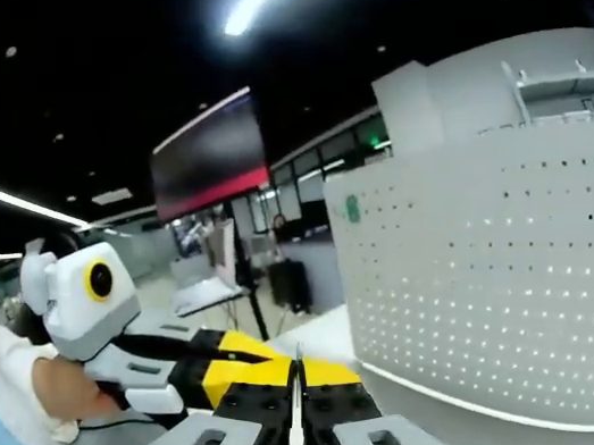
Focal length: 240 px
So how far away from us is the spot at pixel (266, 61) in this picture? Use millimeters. 2147 millimeters
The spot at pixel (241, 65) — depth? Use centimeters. 211.4 centimeters
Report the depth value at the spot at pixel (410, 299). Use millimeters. 305 millimeters
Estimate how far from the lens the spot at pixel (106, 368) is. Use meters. 0.089 meters
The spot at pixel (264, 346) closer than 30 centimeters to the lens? yes
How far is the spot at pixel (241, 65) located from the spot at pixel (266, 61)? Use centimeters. 26.4 centimeters
